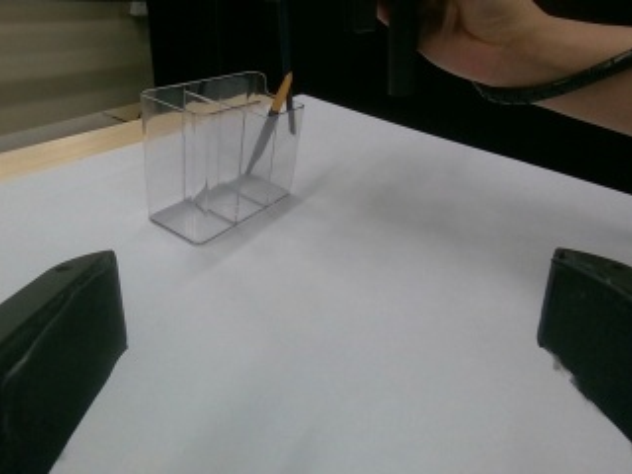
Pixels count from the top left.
Input: How far into the scene is the point at column 299, row 350, counting from the camera?
A) 9.9 inches
B) 18.2 inches
Output: A
Input: Which of the two, the point at column 330, row 78 or the point at column 378, row 277, is further from the camera?
A) the point at column 378, row 277
B) the point at column 330, row 78
Output: B
Input: The point at column 567, row 382 or the point at column 107, row 113: which one is farther away from the camera?
A) the point at column 107, row 113
B) the point at column 567, row 382
Output: A
Input: Need depth of the point at column 103, row 99 from the camera.
A) 64.5 inches
B) 140.9 inches
Output: A
Input: Between the point at column 241, row 121 and the point at column 567, row 382, what's the distance?
A) 24.8 inches
B) 10.5 inches
C) 16.1 inches
D) 6.8 inches
Output: B
Input: The point at column 241, row 121: less than 29 inches from camera?
A) No
B) Yes
Output: B
